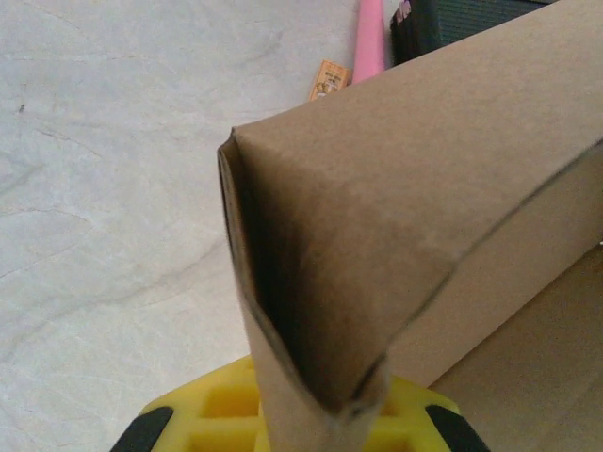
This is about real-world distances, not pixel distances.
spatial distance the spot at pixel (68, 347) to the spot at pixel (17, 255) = 0.079m.
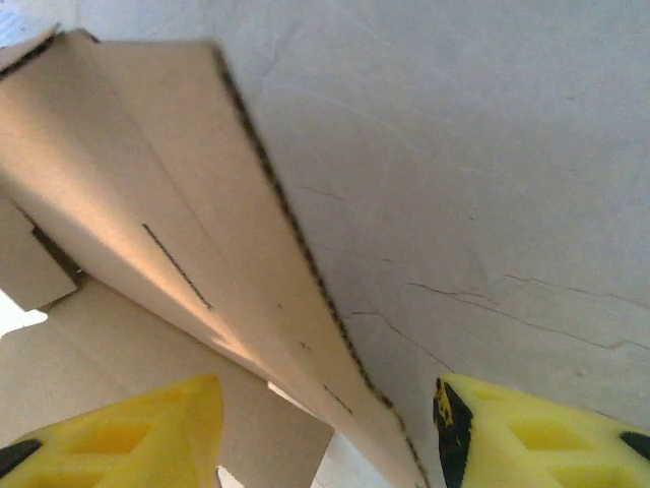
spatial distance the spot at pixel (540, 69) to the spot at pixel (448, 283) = 0.053m.
